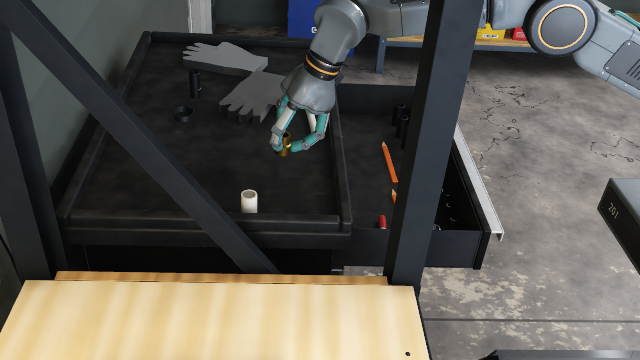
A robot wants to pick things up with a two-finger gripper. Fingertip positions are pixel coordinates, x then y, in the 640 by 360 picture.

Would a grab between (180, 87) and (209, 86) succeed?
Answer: Yes

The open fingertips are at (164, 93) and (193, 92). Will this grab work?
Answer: No

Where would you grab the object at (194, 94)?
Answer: [[185, 85], [205, 84]]

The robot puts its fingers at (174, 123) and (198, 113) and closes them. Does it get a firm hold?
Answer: No

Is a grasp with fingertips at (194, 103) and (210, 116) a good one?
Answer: No

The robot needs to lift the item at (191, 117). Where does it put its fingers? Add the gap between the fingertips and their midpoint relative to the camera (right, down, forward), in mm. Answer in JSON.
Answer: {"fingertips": [[166, 123], [200, 109]], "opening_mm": 87, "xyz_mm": [-288, -135, 1298]}

